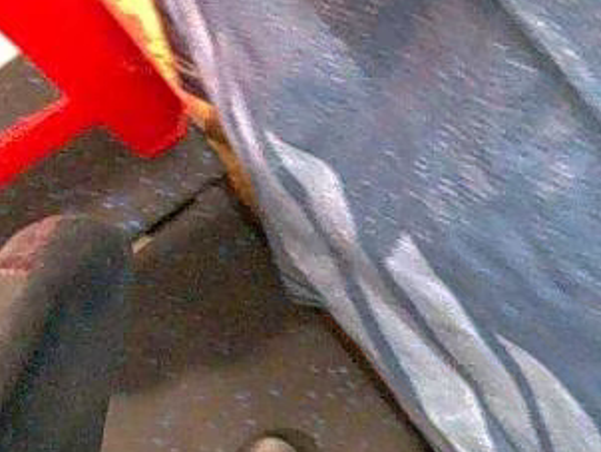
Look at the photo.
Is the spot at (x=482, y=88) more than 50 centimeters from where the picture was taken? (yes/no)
no
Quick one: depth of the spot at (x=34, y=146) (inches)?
23 inches
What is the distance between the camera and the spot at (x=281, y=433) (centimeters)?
64 centimeters
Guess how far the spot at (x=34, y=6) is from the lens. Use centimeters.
45 centimeters
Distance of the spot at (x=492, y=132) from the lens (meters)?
0.22 meters
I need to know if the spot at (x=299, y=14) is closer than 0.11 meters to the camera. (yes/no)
no
